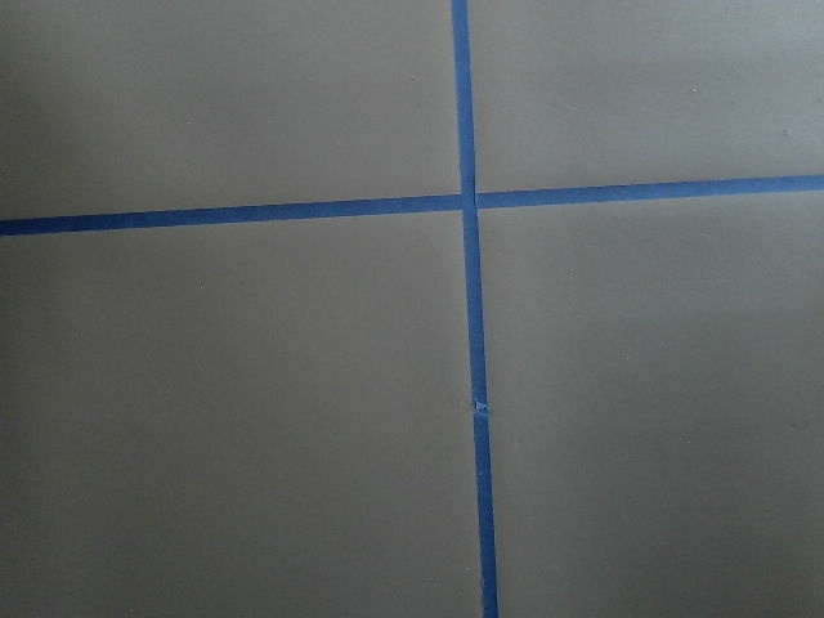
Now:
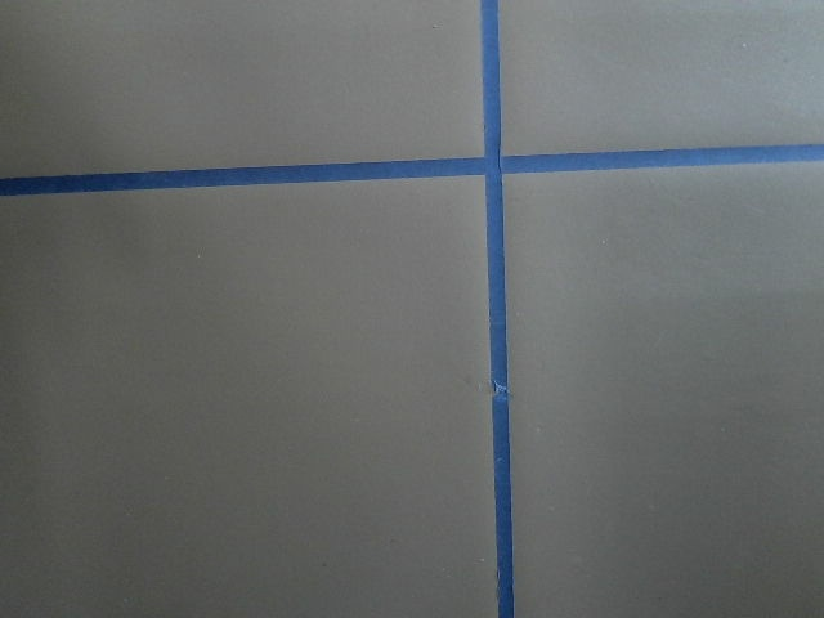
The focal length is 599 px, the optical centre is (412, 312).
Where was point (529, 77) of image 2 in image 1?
[500, 122]
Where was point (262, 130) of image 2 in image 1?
[258, 172]
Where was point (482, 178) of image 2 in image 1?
[459, 213]
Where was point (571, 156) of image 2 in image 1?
[540, 192]
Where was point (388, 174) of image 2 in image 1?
[373, 210]
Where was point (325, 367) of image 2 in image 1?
[317, 389]
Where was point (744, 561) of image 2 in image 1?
[715, 567]
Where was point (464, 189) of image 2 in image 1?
[443, 223]
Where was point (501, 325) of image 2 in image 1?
[480, 347]
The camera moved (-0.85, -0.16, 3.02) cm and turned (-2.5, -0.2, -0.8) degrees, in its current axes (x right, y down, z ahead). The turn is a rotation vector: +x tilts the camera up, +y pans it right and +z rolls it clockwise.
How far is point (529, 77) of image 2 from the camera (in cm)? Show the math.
Match in image 1: (500, 122)
Lens distortion: small
Corrected for the turn = (500, 122) rotated by (2.5, 0.2, 0.8) degrees = (506, 94)
Parallax in x = 506 - 529 = -23 px
Pixels from centre = 506 - 412 = 94 px
Depth = (focal length · move right - pixels from centre · move ahead) / parallax = (599 · (-0.85) - 94 · 3.02) / (-23) = (-509.15 - 283.88) / (-23) = -793.03 / (-23) = 34.5 cm
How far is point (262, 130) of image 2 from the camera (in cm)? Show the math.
Match in image 1: (258, 172)
Lens distortion: small
Corrected for the turn = (258, 172) rotated by (2.5, 0.2, 0.8) degrees = (261, 142)
Parallax in y = 142 - 130 = 12 px
Pixels from centre = 142 - 312 = -170 px
Depth = (focal length · move down - pixels from centre · move ahead) / parallax = (599 · (-0.16) - (-170) · 3.02) / 12 = (-95.84 - (-513.4)) / 12 = 417.56 / 12 = 34.8 cm
